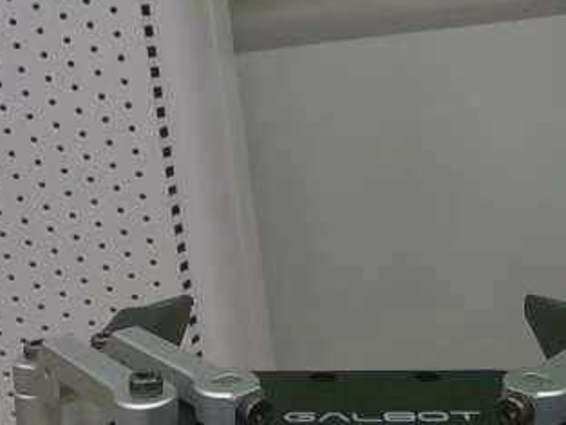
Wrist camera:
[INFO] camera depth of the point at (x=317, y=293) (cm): 110
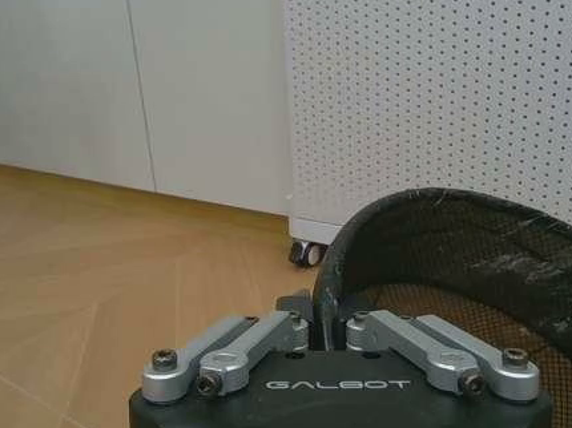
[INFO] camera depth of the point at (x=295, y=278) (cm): 99
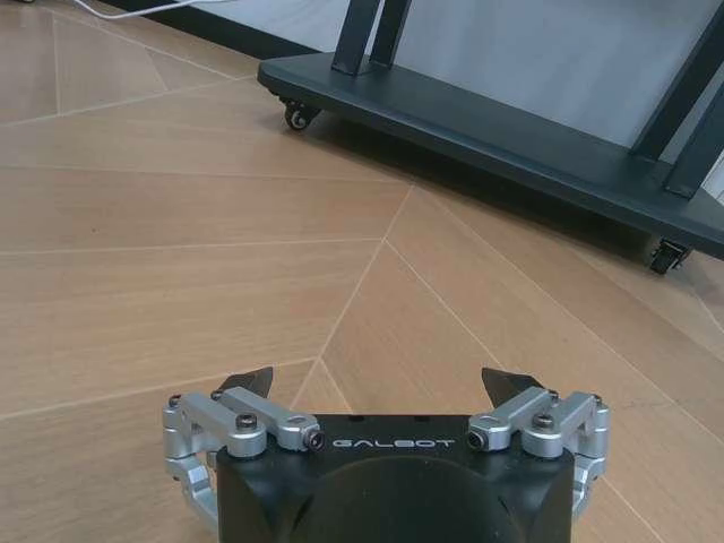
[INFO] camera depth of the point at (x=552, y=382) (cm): 35
